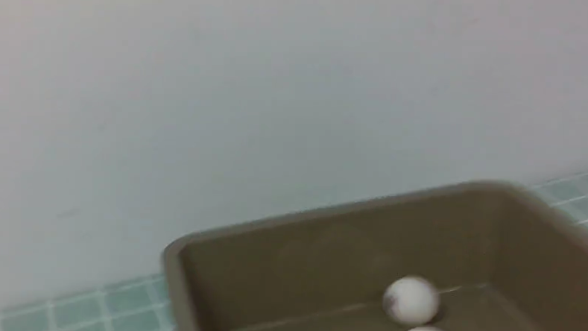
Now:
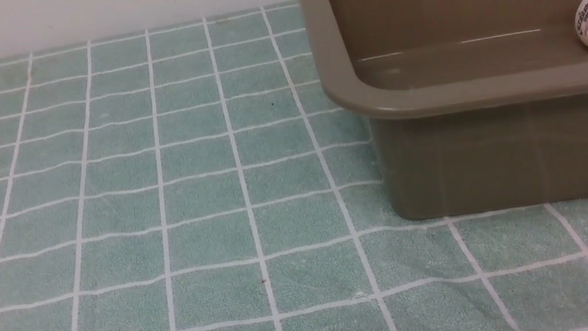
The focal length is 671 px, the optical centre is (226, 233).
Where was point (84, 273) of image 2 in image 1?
out of view
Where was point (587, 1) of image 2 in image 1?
[390, 292]
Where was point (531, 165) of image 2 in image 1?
out of view
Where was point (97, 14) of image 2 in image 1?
[7, 288]
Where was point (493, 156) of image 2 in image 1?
out of view
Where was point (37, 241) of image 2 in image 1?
out of view
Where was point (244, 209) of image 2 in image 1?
out of view
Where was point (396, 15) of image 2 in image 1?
[253, 300]
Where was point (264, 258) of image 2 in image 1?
out of view
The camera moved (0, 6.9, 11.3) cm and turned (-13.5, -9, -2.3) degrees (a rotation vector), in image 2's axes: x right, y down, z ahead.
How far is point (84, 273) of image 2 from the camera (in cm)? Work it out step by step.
In image 1: out of view, so can't triangulate
Depth ~ 34.8 cm
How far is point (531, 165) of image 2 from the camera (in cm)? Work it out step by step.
In image 1: out of view, so can't triangulate
Depth ~ 30.2 cm
